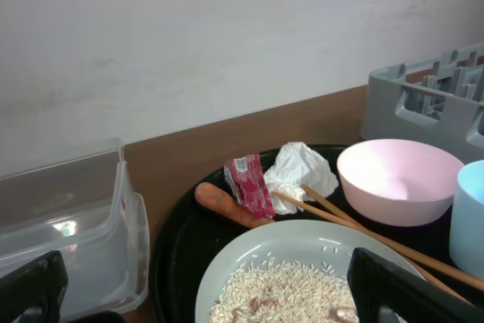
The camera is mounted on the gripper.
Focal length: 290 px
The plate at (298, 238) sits 0.231 metres from the gripper's fingertips.
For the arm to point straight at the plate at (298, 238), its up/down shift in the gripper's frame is 0.131 metres down.
